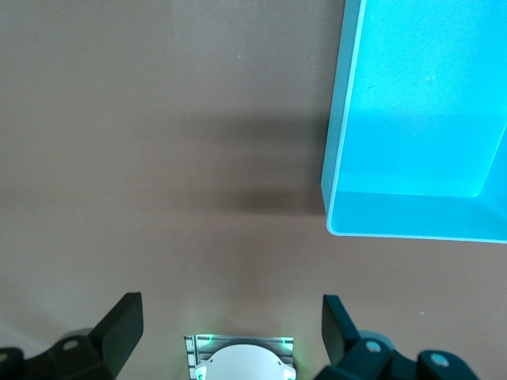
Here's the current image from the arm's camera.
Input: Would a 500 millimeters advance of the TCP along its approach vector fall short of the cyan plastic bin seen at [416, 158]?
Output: nope
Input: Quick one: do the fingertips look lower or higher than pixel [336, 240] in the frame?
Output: lower
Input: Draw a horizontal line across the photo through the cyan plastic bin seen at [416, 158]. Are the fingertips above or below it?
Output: below
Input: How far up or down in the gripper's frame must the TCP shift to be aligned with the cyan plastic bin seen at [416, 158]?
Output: up 74 millimeters
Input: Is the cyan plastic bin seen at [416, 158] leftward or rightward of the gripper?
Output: right
